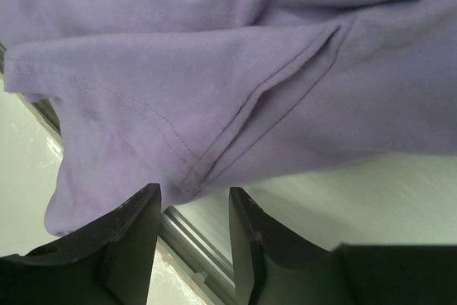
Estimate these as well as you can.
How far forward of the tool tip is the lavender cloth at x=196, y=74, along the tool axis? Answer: 1.3 in
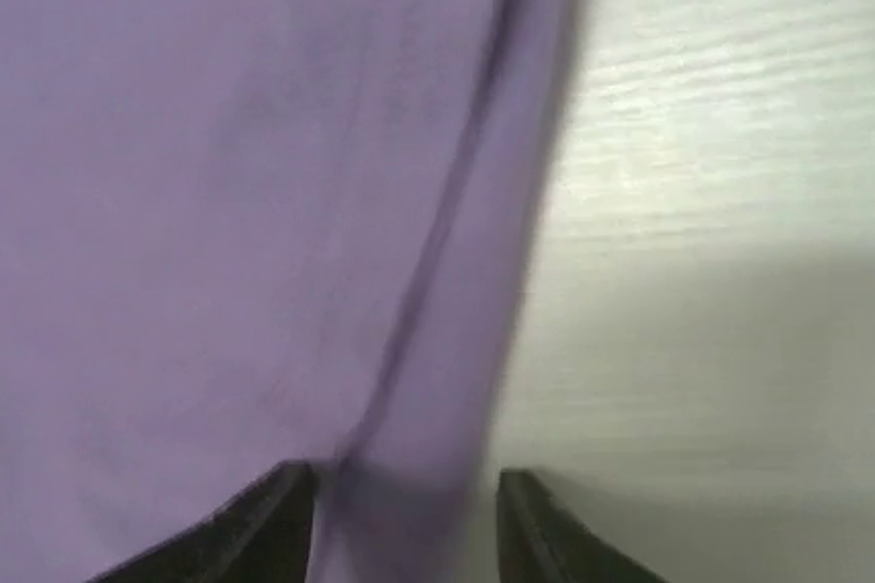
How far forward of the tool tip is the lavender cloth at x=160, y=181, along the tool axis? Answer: 2.3 in
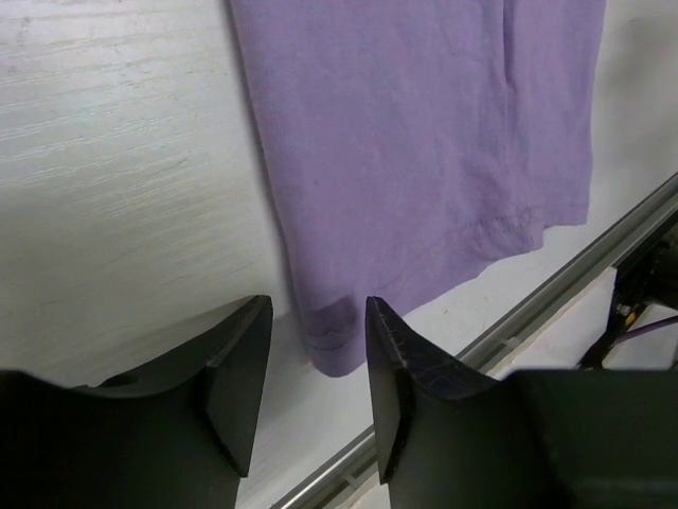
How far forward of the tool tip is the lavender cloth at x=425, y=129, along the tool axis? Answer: 2.7 in
